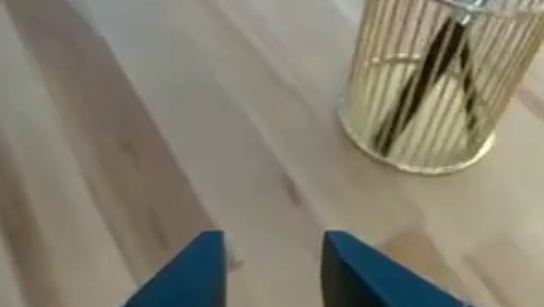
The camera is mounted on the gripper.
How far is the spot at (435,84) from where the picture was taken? Roughly 10.1 in
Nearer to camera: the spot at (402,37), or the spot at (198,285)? The spot at (198,285)
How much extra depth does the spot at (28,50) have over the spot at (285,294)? Roughly 2.9 in
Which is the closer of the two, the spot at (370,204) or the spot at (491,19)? The spot at (491,19)
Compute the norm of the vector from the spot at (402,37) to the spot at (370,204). Roughly 3.2 in
